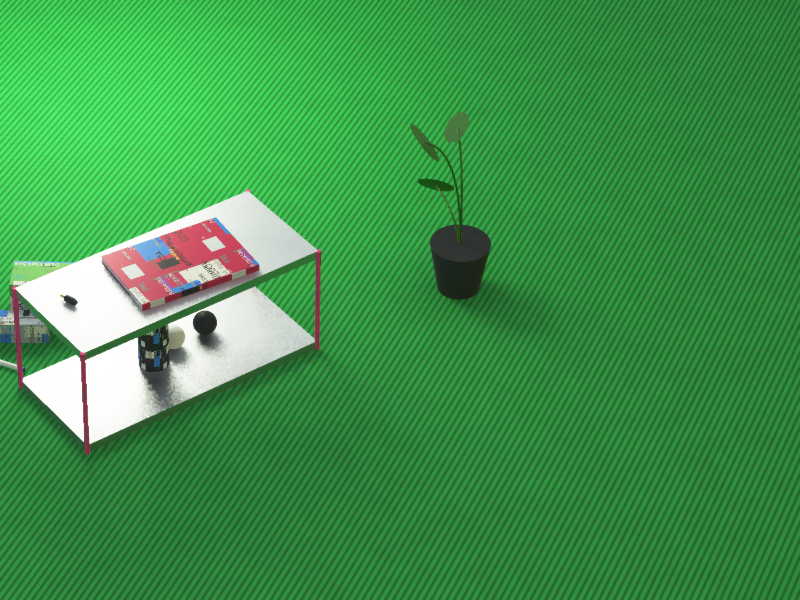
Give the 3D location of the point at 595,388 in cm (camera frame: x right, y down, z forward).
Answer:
(33.8, 15.3, 527.6)

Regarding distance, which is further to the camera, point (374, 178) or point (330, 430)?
point (374, 178)

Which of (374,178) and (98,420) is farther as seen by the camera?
(374,178)

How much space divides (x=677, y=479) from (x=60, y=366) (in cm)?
107.5

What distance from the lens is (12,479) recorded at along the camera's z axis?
505.2 centimetres

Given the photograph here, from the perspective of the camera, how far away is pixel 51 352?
531.1 cm

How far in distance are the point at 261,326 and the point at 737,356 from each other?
0.836 m

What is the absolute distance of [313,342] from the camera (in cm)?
532.6

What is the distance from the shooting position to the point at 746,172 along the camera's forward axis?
5.784 meters

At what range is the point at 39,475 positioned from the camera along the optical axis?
199.27 inches

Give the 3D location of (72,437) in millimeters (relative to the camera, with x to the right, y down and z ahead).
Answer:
(-550, 231, 5136)

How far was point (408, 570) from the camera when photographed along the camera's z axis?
490.9 cm

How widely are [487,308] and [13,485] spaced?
0.935 meters

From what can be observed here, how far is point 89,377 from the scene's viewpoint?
5235 millimetres

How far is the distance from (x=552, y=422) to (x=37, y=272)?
3.091 ft

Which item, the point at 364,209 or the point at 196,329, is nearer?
the point at 196,329

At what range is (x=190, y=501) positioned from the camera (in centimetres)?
502.2
